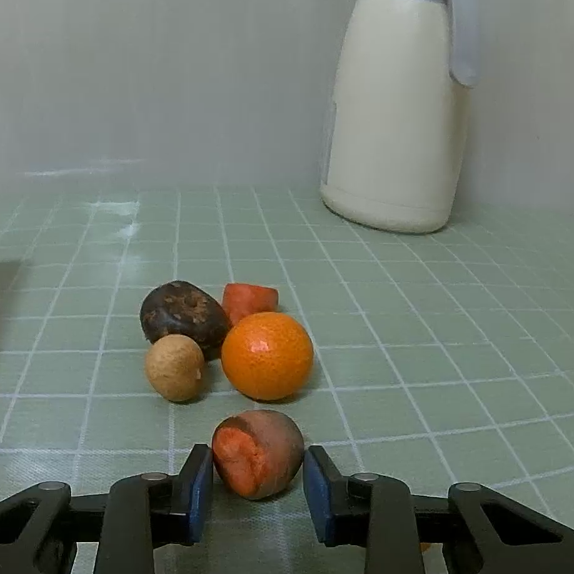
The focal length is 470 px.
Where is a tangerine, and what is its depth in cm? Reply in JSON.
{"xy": [267, 354], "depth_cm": 18.7}
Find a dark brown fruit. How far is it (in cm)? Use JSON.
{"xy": [177, 306], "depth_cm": 21.8}
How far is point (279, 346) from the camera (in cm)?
18.9
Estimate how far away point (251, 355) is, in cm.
18.8
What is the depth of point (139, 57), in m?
0.396
